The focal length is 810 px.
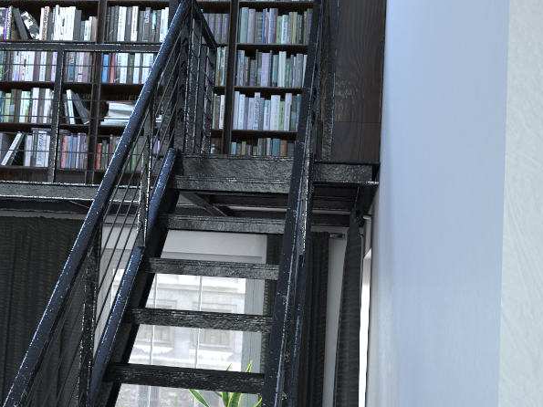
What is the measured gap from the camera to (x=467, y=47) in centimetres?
105

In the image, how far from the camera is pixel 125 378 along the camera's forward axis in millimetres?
2449

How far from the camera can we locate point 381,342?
2627 mm

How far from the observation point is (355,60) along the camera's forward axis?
3459 millimetres

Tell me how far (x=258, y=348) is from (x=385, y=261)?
112 inches

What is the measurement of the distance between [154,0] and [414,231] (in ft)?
13.5

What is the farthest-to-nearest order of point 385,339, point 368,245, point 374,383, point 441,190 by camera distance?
point 368,245 → point 374,383 → point 385,339 → point 441,190

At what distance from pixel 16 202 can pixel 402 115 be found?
3.96 m

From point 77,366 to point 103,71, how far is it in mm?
1980

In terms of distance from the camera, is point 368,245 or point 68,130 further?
point 68,130

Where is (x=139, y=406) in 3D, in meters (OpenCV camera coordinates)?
(-0.91, 1.40, 5.51)

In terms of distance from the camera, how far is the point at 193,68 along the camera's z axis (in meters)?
4.05

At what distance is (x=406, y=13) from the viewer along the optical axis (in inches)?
87.3

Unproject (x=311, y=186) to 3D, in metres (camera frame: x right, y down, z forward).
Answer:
(0.15, -0.06, 3.10)

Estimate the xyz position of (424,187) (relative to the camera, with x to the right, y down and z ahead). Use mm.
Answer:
(280, -29, 1504)

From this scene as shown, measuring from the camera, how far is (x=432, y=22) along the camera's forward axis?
59.8 inches

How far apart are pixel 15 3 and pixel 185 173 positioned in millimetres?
2872

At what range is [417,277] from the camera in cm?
156

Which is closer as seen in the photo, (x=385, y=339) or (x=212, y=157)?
(x=385, y=339)

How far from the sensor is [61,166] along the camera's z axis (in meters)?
5.34

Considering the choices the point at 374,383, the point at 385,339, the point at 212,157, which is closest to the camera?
the point at 385,339

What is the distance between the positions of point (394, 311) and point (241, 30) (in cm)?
354

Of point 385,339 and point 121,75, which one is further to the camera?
point 121,75
